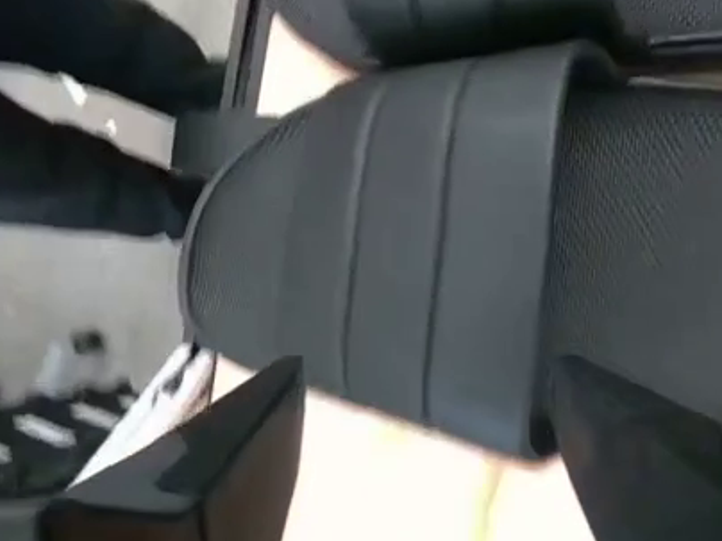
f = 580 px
The camera's distance to pixel [267, 68] is greater than its distance to pixel [508, 140] by 10.4 cm.
From the lens, pixel [161, 450] is about 6.7 cm away.
Along the optical axis, pixel [177, 406] is offset behind pixel [424, 390] by 6.5 cm.
In camera coordinates, pixel [301, 336] has a depth of 18.6 cm.
In camera coordinates, pixel [238, 282] has a depth of 20.8 cm.
